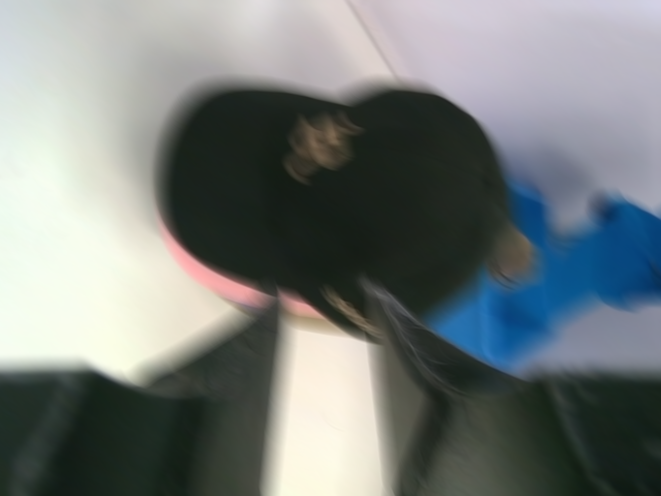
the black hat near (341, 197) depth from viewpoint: 24.5 centimetres
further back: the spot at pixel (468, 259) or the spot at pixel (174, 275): the spot at pixel (174, 275)
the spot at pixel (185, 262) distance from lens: 29.2 centimetres
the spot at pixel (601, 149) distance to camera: 70.6 centimetres
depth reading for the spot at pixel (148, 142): 33.7 centimetres
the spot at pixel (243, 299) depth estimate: 30.5 centimetres
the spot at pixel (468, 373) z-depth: 7.3 centimetres
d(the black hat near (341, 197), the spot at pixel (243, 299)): 11.7 centimetres
